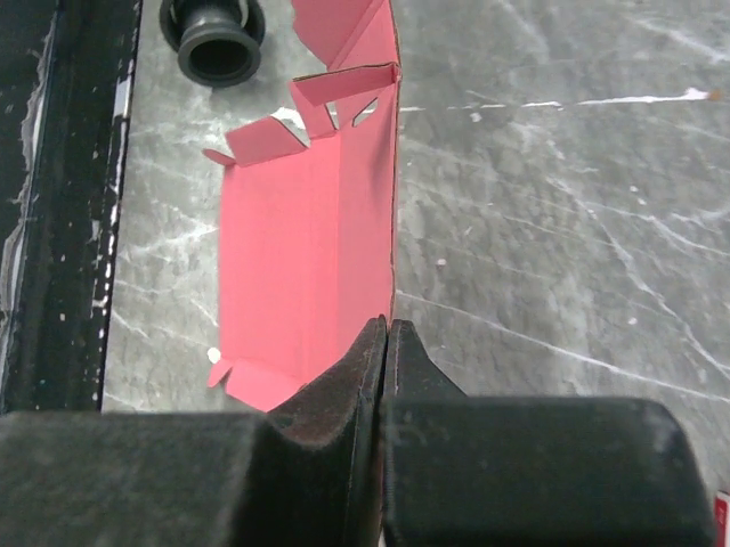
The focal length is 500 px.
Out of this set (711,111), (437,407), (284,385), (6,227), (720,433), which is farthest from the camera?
(6,227)

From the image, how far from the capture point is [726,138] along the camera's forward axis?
0.330 m

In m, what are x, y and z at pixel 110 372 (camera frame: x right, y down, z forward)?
(-0.165, 0.064, 0.338)

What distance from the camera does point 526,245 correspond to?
32.8 cm

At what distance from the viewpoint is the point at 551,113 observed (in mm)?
348

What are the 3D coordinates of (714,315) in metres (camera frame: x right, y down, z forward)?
(0.230, 0.028, 0.304)

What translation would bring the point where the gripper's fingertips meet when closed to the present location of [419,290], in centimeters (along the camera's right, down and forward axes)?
(2.8, -0.7, 18.0)

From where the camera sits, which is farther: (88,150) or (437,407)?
(88,150)

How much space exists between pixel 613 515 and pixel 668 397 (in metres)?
0.328

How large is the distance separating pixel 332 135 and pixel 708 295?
26.7 centimetres

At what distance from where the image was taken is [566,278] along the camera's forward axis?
320mm

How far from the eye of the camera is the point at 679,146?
13.07 inches

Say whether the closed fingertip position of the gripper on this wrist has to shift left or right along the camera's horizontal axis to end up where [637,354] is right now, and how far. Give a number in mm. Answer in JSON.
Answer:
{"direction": "right", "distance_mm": 167}

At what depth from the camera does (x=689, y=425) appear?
0.291m

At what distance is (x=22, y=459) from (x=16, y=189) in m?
0.411

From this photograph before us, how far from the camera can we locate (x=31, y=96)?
0.388m

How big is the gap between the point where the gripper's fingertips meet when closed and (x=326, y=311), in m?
0.085

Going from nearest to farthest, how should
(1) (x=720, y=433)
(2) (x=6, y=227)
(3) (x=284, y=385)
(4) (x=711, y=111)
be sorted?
(3) (x=284, y=385) < (1) (x=720, y=433) < (4) (x=711, y=111) < (2) (x=6, y=227)

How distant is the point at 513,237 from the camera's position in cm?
33.0

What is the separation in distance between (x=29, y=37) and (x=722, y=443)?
1.870 ft

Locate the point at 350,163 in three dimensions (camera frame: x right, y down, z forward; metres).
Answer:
(-0.005, -0.045, 0.206)

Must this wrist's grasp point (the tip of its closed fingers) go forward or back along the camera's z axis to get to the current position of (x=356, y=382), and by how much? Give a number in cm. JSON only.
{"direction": "back", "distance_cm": 5.5}

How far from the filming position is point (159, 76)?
0.387 metres

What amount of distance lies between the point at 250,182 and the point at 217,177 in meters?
0.085

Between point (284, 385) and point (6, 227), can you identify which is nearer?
point (284, 385)

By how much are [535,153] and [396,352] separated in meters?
0.277

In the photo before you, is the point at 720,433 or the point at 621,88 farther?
the point at 621,88
